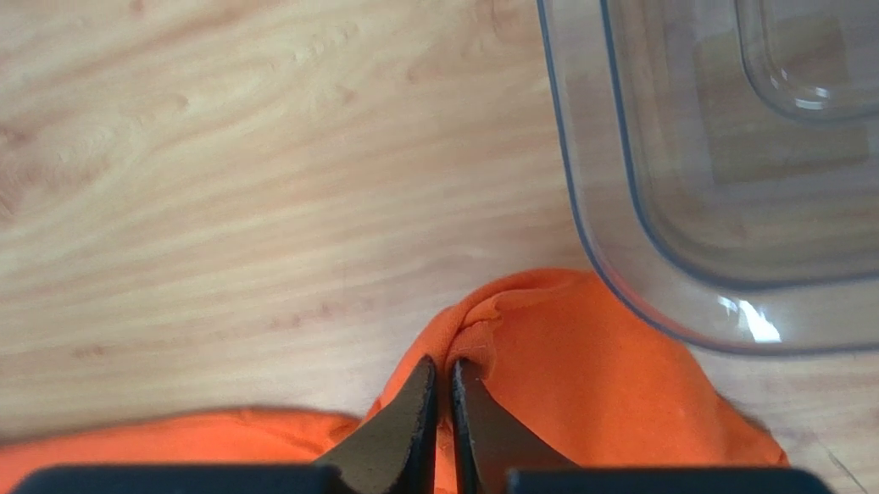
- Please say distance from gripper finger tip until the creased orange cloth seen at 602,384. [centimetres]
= 8.8
